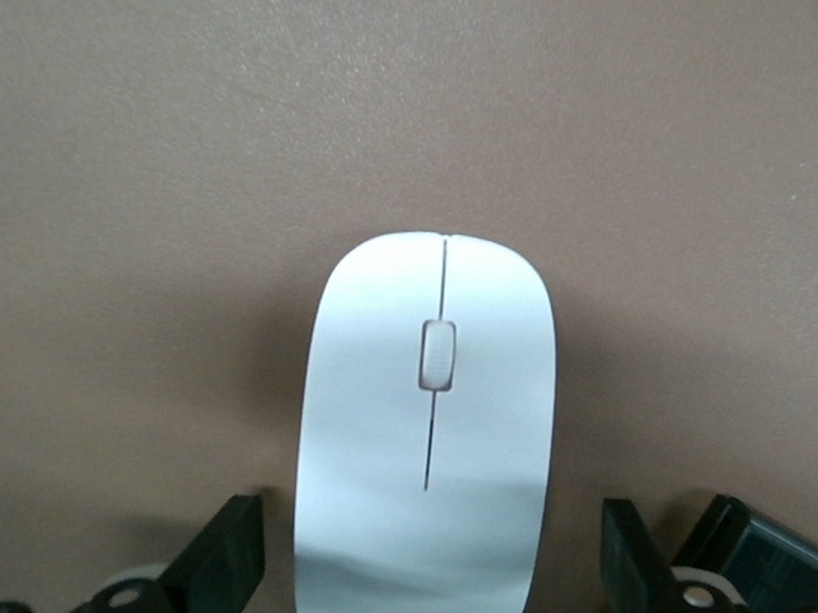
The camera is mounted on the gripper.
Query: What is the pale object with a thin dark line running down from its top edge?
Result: A computer mouse
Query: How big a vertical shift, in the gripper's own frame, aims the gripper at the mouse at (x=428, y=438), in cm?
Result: 2.8 cm up
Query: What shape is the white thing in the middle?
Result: A long, rounded oval
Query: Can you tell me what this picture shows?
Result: A white computer mouse lies on a plain brown surface, with dark gripper parts at the lower left and right.
